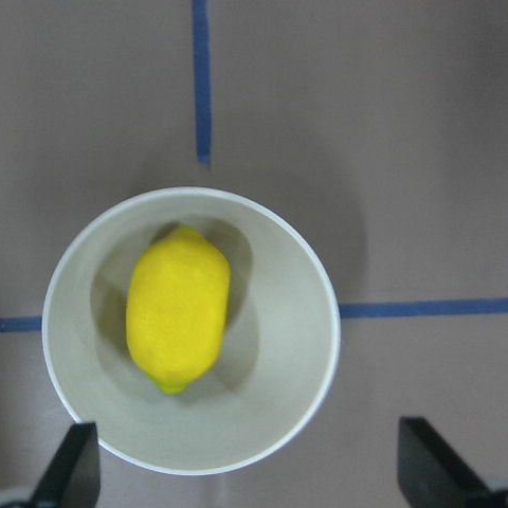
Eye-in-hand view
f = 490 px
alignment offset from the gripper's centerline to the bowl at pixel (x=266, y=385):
2 centimetres right, 4 centimetres down
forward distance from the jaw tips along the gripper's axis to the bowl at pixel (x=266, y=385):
14 centimetres
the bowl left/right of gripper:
right
